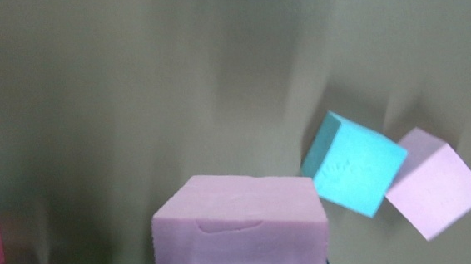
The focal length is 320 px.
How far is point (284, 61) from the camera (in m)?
0.29
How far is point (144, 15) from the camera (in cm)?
27.5
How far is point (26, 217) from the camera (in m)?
0.33
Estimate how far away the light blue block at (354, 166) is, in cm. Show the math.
Physical size ~ 7.5 cm
Edge pixels: (311, 146), (390, 184)
Size in pixels = sqrt((390 - 311)**2 + (184 - 146)**2) = 88 px
Distance = focal length * physical size / size in pixels = 320 * 7.5 / 88 = 27.3 cm
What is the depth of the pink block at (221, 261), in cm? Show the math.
Physical size ~ 6.1 cm
Edge pixels: (156, 261), (325, 261)
Size in pixels = 325 - 156 = 169 px
Distance = focal length * physical size / size in pixels = 320 * 6.1 / 169 = 11.6 cm
